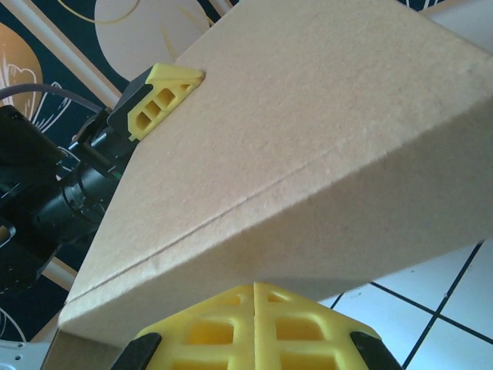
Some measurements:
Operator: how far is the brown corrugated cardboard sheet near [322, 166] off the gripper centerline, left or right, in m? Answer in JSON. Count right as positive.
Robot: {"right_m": 0.017}
